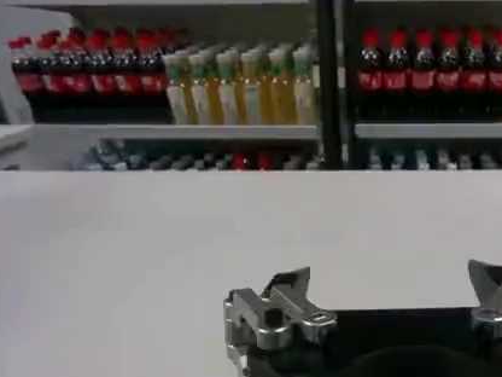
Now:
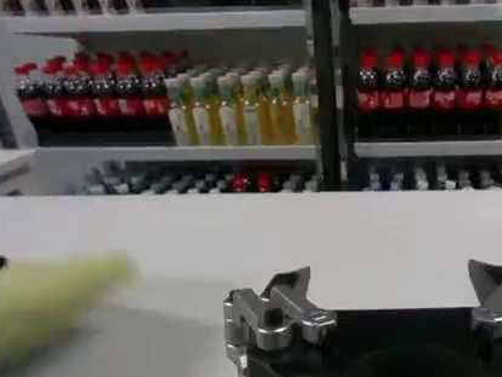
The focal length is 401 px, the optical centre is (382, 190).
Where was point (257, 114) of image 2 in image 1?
[258, 93]
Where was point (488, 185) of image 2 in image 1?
[489, 168]
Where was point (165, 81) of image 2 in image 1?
[164, 58]
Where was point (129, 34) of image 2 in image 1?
[126, 8]
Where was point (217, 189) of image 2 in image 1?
[216, 168]
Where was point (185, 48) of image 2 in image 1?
[185, 25]
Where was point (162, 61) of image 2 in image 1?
[160, 37]
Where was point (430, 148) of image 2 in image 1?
[431, 129]
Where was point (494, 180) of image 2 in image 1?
[495, 163]
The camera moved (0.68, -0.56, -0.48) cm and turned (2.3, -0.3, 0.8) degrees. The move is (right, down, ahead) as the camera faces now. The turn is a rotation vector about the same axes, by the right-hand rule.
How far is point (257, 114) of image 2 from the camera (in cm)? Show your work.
Match in image 1: (258, 93)
Lens distortion: small
With the camera's turn undone = (258, 93) rotated by (-2.3, 0.3, -0.8) degrees = (260, 112)
Shift in x = 260 - 257 = 3 px, too small to triangulate
Depth by eye ≈ 114.8 cm
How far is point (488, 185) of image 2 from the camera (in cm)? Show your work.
Match in image 1: (489, 168)
Lens distortion: small
With the camera's turn undone = (489, 168) rotated by (-2.3, 0.3, -0.8) degrees = (491, 183)
Shift in x = 491 - 488 = 3 px, too small to triangulate
Depth by eye ≈ 123.2 cm
